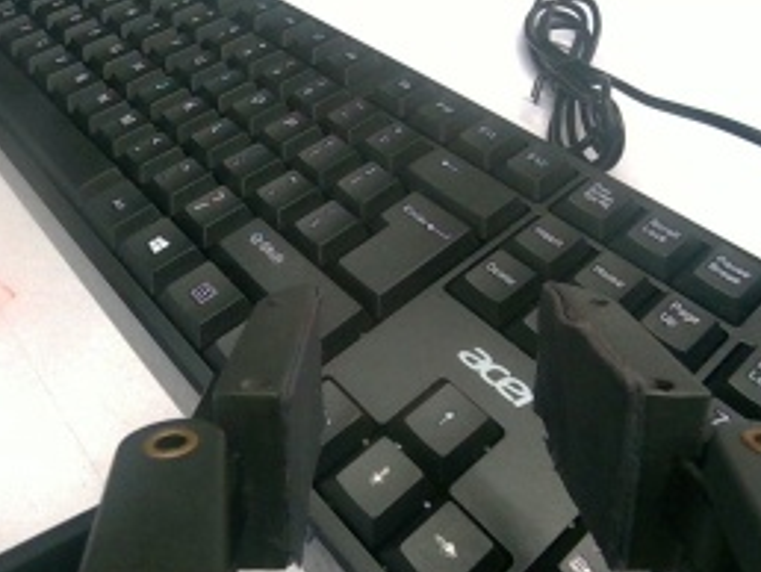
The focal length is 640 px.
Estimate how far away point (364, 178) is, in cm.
18.5
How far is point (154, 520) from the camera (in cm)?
5.8
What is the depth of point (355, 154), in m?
0.19
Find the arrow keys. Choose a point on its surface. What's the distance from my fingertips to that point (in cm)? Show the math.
Where the fingertips would meet: at (424, 337), depth ≈ 11.2 cm
Arrow keys: at (399, 470), depth ≈ 13.0 cm
Ahead = object depth - fingertip depth = 13.0 - 11.2 = 1.8 cm
Right of the fingertips ≈ -0.4 cm
Down from the fingertips ≈ 2.8 cm
Total distance = sqrt(ahead^2 + right^2 + down^2) = sqrt(1.8^2 + (-0.4)^2 + 2.8^2) = 3.4 cm
